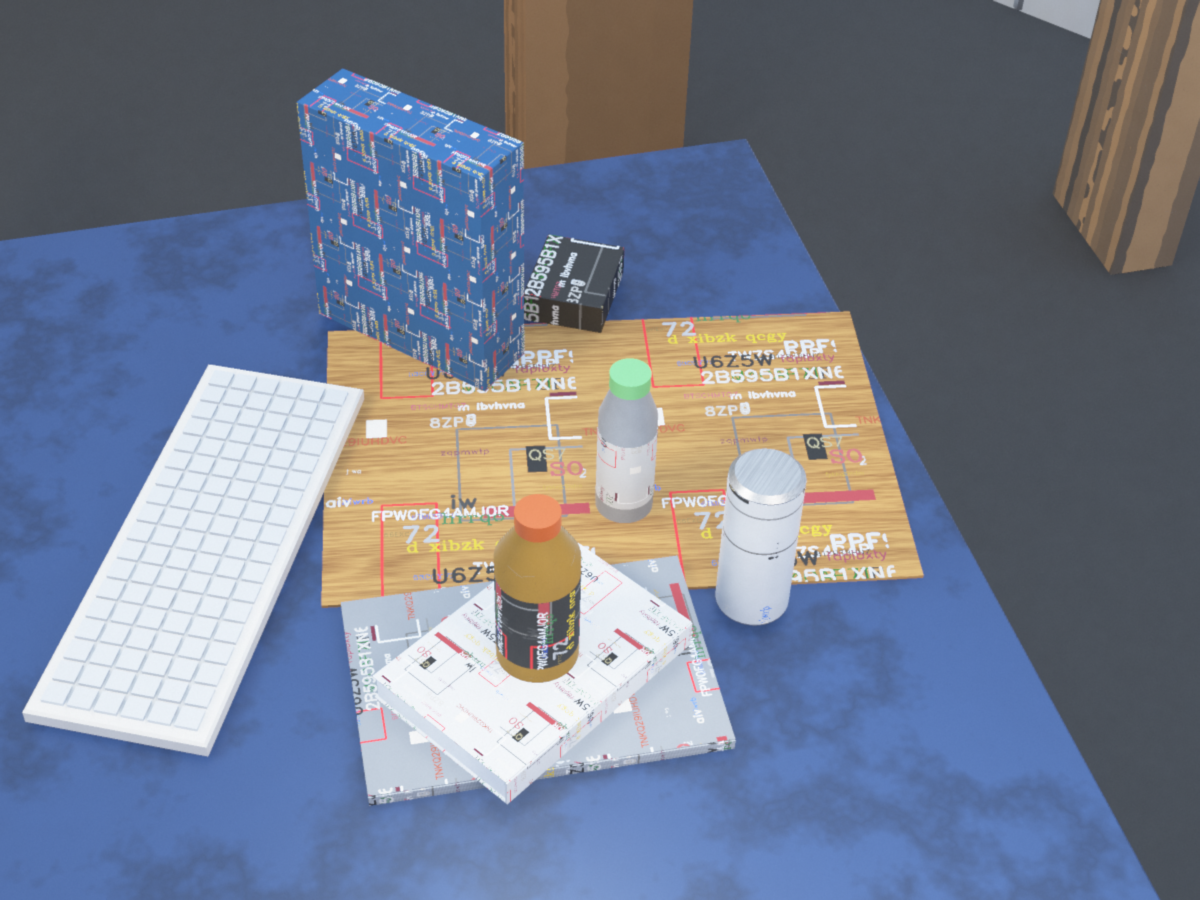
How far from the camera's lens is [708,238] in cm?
165.2

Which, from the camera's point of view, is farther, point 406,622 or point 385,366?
point 385,366

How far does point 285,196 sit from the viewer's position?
317.7 centimetres

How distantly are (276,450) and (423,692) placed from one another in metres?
0.276

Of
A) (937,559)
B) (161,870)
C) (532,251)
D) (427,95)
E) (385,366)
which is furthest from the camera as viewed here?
(427,95)

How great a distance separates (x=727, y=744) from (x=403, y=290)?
1.531 ft

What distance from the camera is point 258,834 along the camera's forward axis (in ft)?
3.936

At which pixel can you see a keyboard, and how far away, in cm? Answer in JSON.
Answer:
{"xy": [198, 563], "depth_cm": 133.7}

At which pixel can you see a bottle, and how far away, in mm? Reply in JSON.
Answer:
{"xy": [537, 593], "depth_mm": 1182}

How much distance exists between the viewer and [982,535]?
8.710 ft

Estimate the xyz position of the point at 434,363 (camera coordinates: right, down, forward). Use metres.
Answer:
(-0.135, -0.071, 1.513)

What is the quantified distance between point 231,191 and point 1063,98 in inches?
60.49

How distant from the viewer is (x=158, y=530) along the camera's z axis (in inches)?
53.51

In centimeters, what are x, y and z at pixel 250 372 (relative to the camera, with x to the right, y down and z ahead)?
(-28.1, -6.2, 148.7)

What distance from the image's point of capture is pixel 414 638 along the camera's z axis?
4.273 ft

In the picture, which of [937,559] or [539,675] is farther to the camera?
[937,559]

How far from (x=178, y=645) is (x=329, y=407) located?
9.99 inches

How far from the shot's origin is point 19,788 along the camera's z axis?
122.0 centimetres

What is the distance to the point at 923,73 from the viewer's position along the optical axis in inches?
137.66
